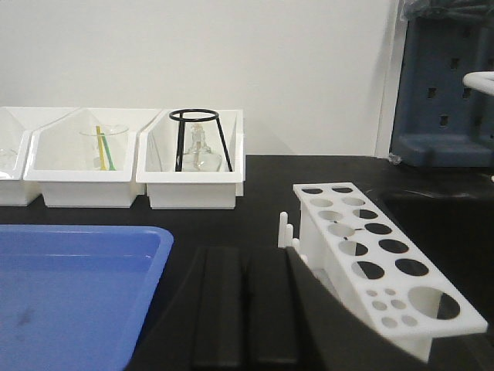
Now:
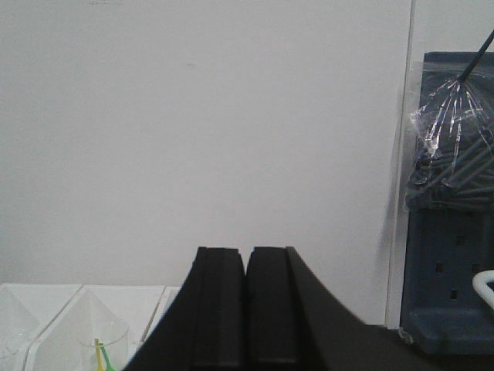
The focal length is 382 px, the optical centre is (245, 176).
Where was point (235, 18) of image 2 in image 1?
out of view
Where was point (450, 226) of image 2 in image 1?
[446, 47]
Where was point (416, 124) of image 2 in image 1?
out of view
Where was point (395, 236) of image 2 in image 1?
[391, 61]
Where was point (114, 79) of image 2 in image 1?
out of view
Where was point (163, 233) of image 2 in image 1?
[158, 61]
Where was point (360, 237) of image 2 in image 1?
[356, 65]
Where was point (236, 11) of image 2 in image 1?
out of view
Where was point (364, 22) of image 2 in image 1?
out of view
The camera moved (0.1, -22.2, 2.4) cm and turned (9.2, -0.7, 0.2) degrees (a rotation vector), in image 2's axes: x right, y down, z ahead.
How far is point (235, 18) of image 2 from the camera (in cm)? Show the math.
In image 1: out of view, so can't triangulate
Depth by eye ≈ 69.7 cm
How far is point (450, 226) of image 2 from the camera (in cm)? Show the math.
In image 1: (446, 47)
Lens distortion: small
Without the rotation = (446, 47) rotated by (-9.2, 0.7, -0.2) degrees = (444, 111)
Parallax in y = 111 - 226 = -115 px
Pixels from centre = 111 - 176 = -65 px
Depth = (focal length * move down - pixels from centre * move ahead) / parallax = (382 * (-22.2) - (-65) * 2.4) / (-115) = (-8480.4 - (-156)) / (-115) = -8324.4 / (-115) = 72.4 cm
